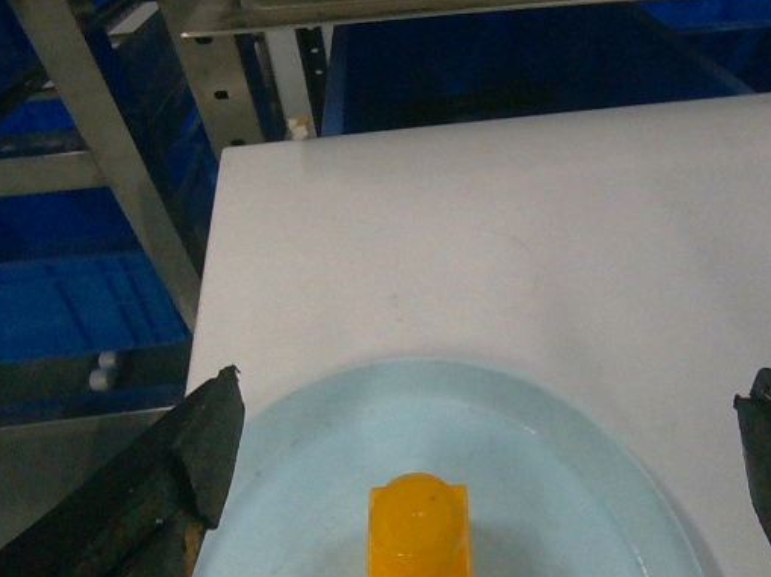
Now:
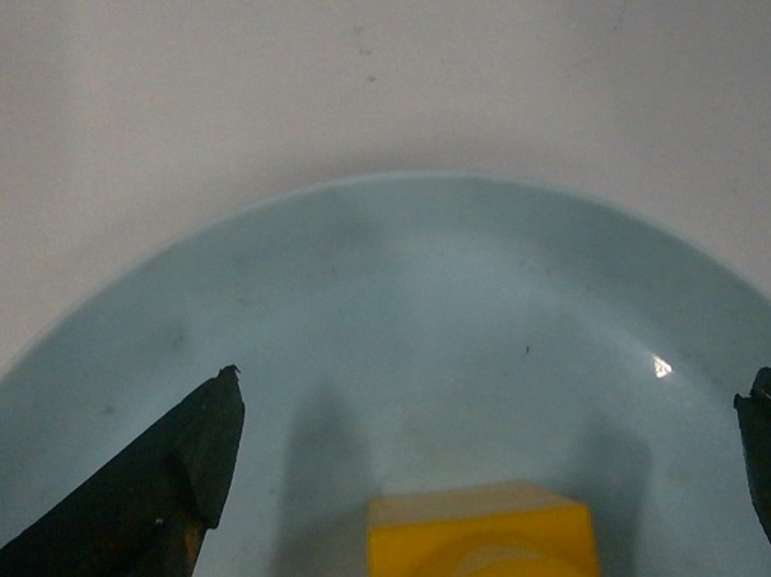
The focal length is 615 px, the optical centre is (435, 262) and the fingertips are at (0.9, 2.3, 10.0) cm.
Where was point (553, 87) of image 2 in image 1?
[497, 319]
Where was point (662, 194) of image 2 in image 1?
[555, 374]
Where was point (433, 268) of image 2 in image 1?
[417, 411]
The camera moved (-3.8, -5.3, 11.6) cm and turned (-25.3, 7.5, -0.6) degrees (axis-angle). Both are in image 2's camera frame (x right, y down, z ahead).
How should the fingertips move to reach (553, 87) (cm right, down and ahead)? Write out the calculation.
In image 1: (497, 319)
Lens distortion: small
Without the rotation = (497, 319) rotated by (25.3, -7.5, 0.6) degrees = (417, 38)
Shift in x = 417 − 553 = -136 px
Pixels from centre = 417 − 435 = -18 px
Depth = (focal length × move right − pixels from centre × move ahead) / shift = (615 × (-3.8) − (-18) × 11.6) / (-136) = (-2337 − (-208.8)) / (-136) = -2128.2 / (-136) = 15.6 cm
Right of the camera = (x − centre x) × depth / focal length = (553 − 435) × 15.6 / 615 = 3.0 cm
Down from the camera = (y − centre y) × depth / focal length = (87 − 262) × 15.6 / 615 = -4.4 cm
From the fingertips = (right, down, depth) − fingertips = (3.0, -4.4, 15.6) − (0.9, 2.3, 10.0) = (2.1, -6.7, 5.6) cm
Would the fingertips close on that exact spot? no
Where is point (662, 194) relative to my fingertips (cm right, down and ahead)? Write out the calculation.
In image 1: (555, 374)
Lens distortion: small
Without the rotation = (555, 374) rotated by (25.3, -7.5, 0.6) degrees = (473, 98)
Shift in x = 473 − 662 = -189 px
Pixels from centre = 473 − 435 = 38 px
Depth = (focal length × move right − pixels from centre × move ahead) / shift = (615 × (-3.8) − 38 × 11.6) / (-189) = (-2337 − 440.8) / (-189) = -2777.8 / (-189) = 14.7 cm
Right of the camera = (x − centre x) × depth / focal length = (662 − 435) × 14.7 / 615 = 5.4 cm
Down from the camera = (y − centre y) × depth / focal length = (194 − 262) × 14.7 / 615 = -1.6 cm
From the fingertips = (right, down, depth) − fingertips = (5.4, -1.6, 14.7) − (0.9, 2.3, 10.0) = (4.5, -3.9, 4.7) cm
Would the fingertips close on that exact spot? no
